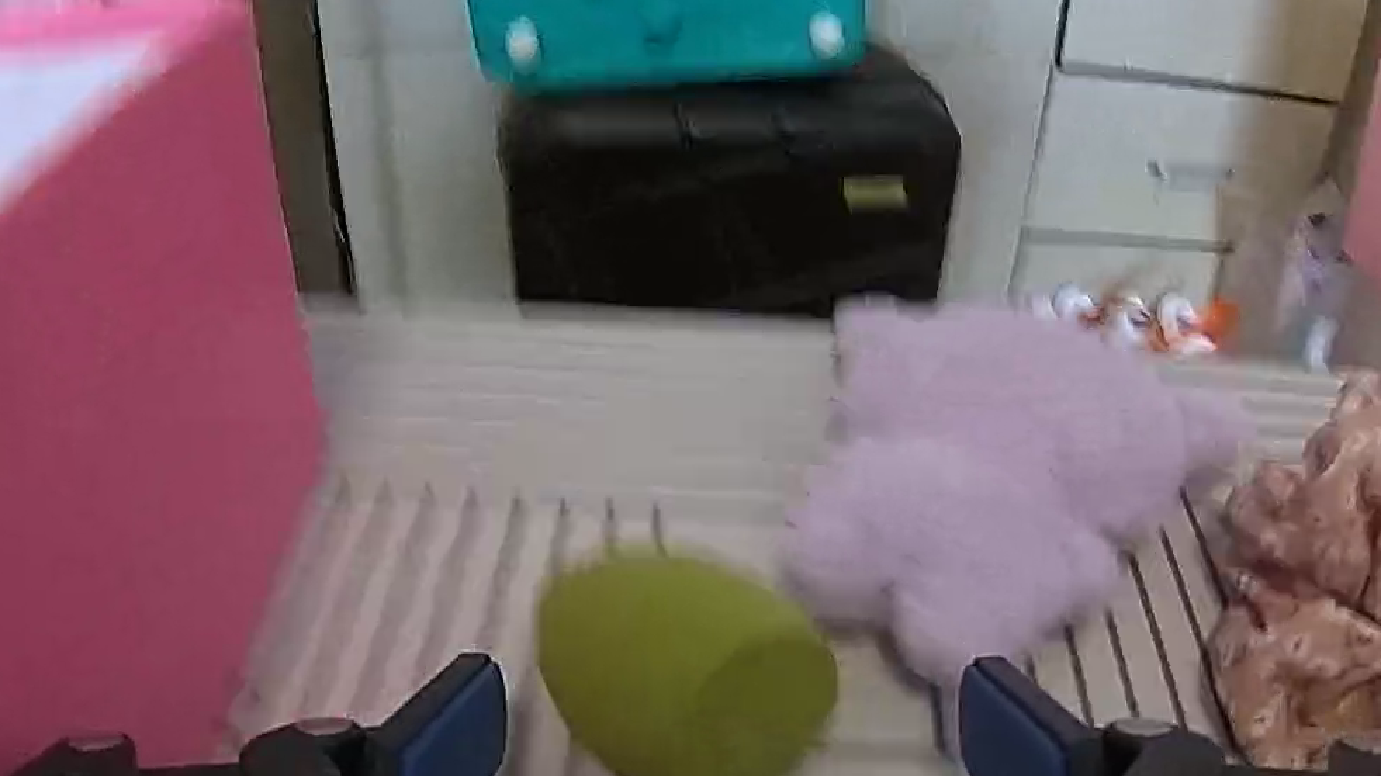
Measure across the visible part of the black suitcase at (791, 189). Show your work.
Physical size ≈ 35.0 cm
Edge pixels: (510, 226), (956, 168)
Size in pixels = √((956 - 510)² + (226 - 168)²) = 450 px
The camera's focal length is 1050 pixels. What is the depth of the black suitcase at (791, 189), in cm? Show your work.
Depth = focal length · physical size / size in pixels = 1050 · 35.0 / 450 = 81.7 cm
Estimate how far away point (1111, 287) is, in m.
1.12
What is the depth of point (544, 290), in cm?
82.4
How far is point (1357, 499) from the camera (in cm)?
18.4
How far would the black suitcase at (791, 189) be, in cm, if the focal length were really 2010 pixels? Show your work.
Depth = focal length · physical size / size in pixels = 2010 · 35.0 / 450 = 156.3 cm
